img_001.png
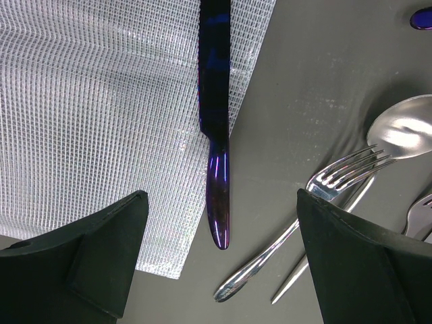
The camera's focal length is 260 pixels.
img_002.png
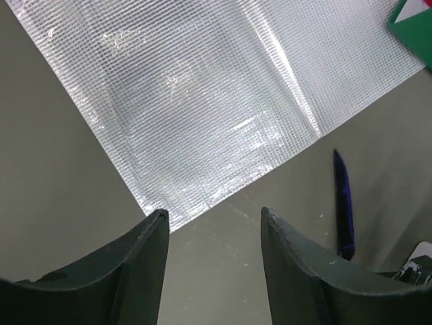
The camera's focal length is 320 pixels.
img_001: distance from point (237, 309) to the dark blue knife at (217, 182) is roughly 5.7 inches
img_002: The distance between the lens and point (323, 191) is 13.0 inches.
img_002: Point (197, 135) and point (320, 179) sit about 5.3 inches from each other.
